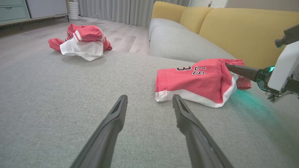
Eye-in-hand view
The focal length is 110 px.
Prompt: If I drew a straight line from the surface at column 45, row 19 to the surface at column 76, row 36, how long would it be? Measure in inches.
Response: about 116.4 inches

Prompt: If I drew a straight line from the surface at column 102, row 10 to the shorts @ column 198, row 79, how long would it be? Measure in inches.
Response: about 155.8 inches

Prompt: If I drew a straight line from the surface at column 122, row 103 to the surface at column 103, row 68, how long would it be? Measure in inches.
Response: about 8.8 inches

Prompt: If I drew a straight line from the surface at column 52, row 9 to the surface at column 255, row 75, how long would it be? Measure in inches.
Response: about 111.3 inches

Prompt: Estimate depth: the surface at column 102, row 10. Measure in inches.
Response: about 124.4 inches

